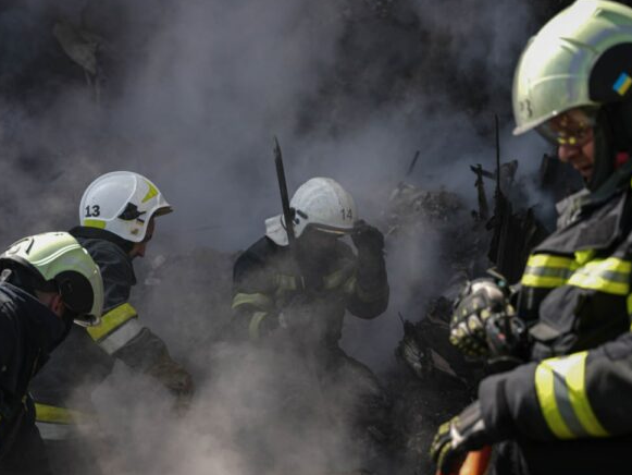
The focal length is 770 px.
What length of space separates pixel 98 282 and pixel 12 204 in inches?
256

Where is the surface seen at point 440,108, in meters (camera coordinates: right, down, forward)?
(1.52, -1.58, 9.52)

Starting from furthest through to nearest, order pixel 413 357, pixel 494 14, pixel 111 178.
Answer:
pixel 494 14 > pixel 413 357 > pixel 111 178

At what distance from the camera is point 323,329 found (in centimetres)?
729

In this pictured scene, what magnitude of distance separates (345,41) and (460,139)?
2.07 metres

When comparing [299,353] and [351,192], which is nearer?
[299,353]

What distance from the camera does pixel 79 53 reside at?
10.6m

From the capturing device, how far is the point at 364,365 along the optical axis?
768 centimetres

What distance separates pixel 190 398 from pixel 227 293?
11.8 ft

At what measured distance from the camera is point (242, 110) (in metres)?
10.4

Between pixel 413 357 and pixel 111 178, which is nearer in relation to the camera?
pixel 111 178

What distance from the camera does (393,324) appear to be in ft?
28.2

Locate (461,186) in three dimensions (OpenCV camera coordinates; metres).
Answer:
(1.68, -0.58, 8.91)

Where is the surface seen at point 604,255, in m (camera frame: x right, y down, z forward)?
(0.82, 0.05, 2.19)

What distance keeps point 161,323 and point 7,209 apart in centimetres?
282

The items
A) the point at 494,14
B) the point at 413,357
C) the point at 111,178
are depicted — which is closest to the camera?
the point at 111,178

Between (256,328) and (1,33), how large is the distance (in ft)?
21.0

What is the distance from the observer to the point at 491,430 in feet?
7.38

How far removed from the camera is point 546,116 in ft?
8.03

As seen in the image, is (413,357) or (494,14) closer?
(413,357)

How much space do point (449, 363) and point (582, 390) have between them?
16.3ft

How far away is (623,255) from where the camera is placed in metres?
2.11

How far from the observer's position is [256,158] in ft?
34.2
